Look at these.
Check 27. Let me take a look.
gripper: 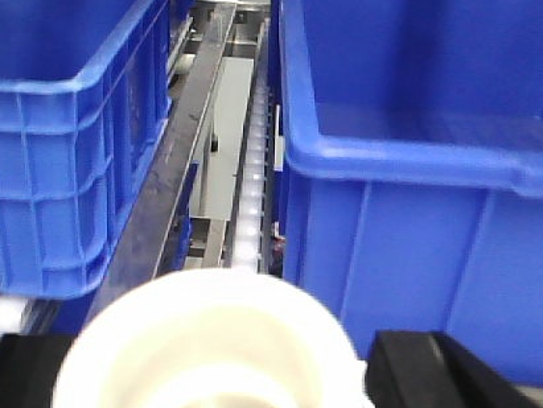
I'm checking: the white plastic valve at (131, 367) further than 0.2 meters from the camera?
No.
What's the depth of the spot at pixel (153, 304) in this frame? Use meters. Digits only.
0.107
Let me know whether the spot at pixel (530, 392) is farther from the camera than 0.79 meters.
No.
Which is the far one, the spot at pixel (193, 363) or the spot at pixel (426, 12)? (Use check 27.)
spot at pixel (426, 12)
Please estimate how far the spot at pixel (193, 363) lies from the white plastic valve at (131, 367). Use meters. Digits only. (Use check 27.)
0.012
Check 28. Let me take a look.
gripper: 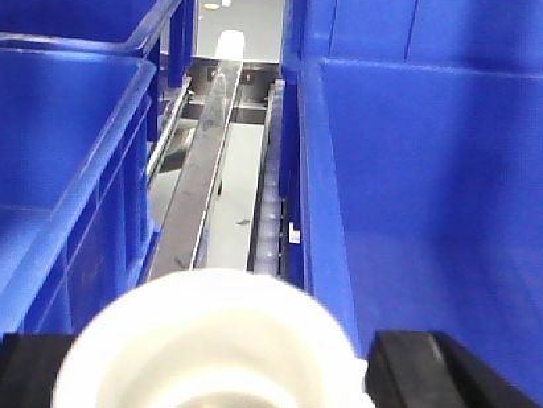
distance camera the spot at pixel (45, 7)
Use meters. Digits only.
0.958
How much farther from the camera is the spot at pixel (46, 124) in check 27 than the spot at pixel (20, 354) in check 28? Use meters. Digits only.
0.294
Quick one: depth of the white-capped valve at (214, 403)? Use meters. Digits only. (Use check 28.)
0.108
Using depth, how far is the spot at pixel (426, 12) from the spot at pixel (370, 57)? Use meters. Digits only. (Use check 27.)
0.079
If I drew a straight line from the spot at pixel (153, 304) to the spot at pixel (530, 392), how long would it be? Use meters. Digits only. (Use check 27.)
0.405
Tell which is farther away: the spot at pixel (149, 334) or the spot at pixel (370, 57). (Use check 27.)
spot at pixel (370, 57)
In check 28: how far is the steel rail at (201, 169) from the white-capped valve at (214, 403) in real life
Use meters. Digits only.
0.596
